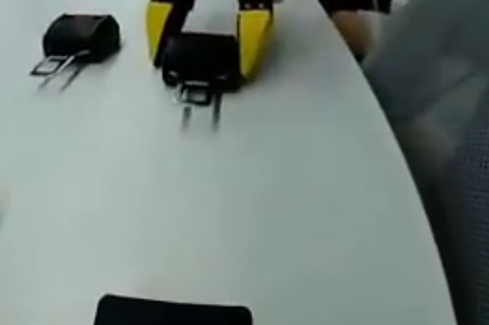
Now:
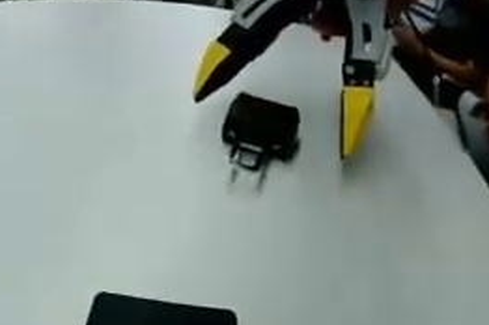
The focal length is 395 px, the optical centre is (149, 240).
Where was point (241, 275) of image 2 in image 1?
[24, 147]
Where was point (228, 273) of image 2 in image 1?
[14, 148]
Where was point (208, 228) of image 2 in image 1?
[10, 120]
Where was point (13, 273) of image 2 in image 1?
out of view
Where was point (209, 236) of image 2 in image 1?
[9, 125]
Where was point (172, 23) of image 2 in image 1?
out of view
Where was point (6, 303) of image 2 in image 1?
out of view
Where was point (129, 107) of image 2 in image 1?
out of view
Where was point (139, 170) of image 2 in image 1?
out of view
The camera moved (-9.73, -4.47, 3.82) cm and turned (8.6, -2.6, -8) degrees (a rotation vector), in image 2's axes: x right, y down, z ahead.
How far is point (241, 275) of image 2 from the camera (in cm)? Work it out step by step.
In image 1: (24, 147)
Lens distortion: too large to triangulate
Depth ~ 17.9 cm
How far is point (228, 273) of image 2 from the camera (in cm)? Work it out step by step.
In image 1: (14, 148)
Lens distortion: too large to triangulate
Depth ~ 18.1 cm
